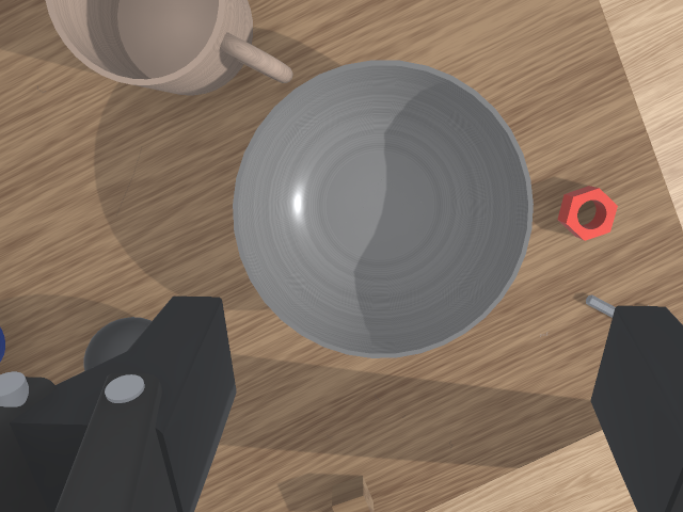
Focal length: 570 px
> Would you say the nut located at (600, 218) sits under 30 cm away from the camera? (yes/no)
No
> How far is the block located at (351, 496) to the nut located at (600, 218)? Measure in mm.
Approximately 270 mm
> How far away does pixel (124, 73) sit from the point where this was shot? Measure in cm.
Approximately 32.8 cm
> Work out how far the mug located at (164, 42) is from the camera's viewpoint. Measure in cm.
Approximately 37.2 cm
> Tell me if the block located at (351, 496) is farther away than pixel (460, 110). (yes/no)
Yes
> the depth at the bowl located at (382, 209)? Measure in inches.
Approximately 15.5 in
